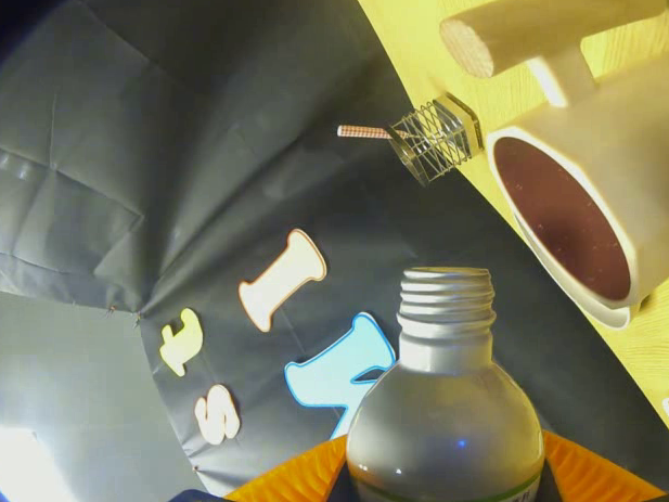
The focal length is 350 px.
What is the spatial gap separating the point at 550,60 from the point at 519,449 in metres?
0.119

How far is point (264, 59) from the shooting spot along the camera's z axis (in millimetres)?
704

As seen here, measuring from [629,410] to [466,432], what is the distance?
57.8 cm

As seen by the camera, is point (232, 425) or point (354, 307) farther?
point (232, 425)

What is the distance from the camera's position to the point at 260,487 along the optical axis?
0.088 meters

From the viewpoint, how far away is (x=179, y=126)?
0.821 metres

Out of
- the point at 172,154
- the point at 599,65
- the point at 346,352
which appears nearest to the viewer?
the point at 599,65

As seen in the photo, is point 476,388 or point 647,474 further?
point 647,474

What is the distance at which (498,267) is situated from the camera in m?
0.588

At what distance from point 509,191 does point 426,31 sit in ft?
1.040

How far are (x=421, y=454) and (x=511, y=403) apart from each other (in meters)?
0.032

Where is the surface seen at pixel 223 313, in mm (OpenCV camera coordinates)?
(-334, 196, 1001)

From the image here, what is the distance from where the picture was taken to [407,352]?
99mm

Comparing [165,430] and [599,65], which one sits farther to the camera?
[165,430]

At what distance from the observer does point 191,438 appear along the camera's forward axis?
1.005 meters

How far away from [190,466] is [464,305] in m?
1.382

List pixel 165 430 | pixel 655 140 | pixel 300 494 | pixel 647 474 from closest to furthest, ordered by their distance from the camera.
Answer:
pixel 655 140 < pixel 300 494 < pixel 647 474 < pixel 165 430

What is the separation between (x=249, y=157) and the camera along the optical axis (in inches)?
35.83

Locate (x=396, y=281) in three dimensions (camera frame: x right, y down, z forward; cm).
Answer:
(12.2, 6.9, 69.8)

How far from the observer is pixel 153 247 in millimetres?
1119

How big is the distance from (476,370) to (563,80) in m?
0.094

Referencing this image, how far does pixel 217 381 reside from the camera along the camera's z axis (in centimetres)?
95.7

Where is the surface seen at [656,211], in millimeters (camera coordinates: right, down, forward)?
(67, -13, 53)
